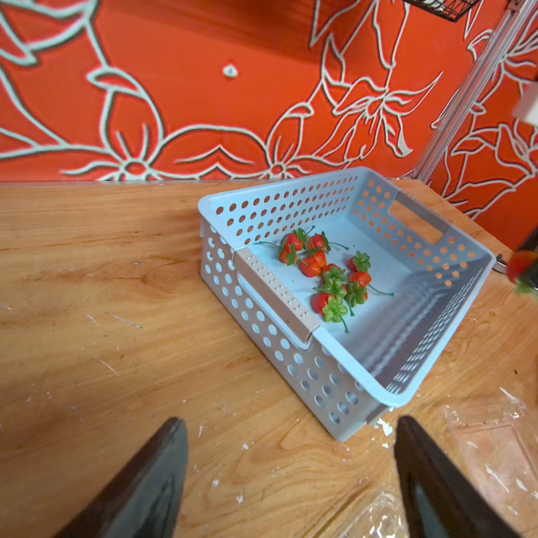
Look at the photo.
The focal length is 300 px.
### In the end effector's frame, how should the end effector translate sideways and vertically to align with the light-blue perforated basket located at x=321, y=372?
0.022m right; 0.071m down.

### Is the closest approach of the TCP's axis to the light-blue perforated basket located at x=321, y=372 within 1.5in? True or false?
False.

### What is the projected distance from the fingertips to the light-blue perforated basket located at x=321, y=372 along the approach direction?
0.091m.

